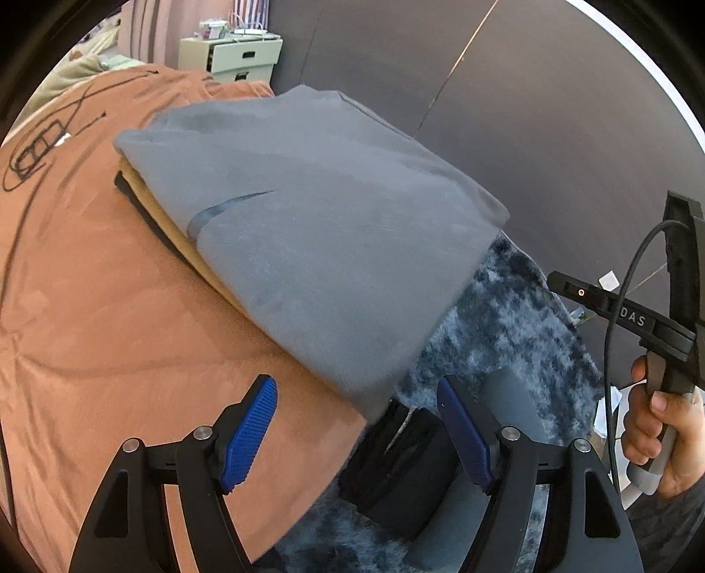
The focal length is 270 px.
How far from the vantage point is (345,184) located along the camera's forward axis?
0.674ft

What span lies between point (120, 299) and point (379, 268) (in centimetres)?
19.4

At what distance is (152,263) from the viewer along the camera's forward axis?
0.17 metres

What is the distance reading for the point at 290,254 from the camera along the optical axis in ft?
0.53

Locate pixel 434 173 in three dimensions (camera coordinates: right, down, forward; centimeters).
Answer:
(8.0, -13.0, 24.0)

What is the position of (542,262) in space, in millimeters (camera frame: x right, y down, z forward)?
(822, -184, 969)

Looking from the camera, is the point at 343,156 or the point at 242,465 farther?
the point at 343,156

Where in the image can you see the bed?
[110,317]

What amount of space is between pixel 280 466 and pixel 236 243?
0.483ft

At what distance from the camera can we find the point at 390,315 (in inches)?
5.93

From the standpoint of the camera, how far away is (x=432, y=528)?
1.178ft

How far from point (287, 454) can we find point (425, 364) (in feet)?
1.95

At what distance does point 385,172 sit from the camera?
219 mm

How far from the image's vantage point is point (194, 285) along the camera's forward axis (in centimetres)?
17.8

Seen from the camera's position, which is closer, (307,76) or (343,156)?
(343,156)

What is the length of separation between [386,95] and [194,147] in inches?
41.24

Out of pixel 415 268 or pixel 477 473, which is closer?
pixel 477 473

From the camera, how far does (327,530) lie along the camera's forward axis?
0.43 meters
